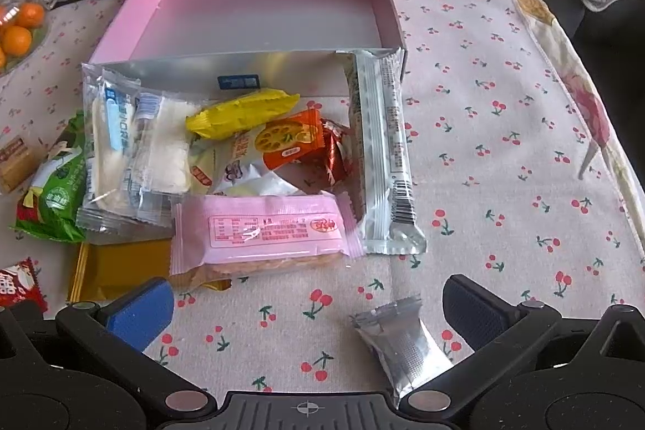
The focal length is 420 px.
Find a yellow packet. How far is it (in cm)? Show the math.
Location: (257, 107)
Endpoints: (193, 131), (289, 95)
Span in pixels = sqrt((289 - 193)**2 + (131 - 95)**2) = 103 px
True span ~ 6.2 cm
Distance = focal length * true span / span in pixels = 420 * 6.2 / 103 = 25.3 cm
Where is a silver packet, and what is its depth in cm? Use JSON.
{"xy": [392, 328], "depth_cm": 19.9}
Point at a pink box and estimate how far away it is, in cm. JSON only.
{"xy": [269, 18], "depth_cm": 38.9}
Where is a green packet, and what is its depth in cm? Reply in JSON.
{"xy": [47, 208], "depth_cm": 21.8}
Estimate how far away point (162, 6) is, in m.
0.419
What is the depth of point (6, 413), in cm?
4.4
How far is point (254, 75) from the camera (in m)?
0.300
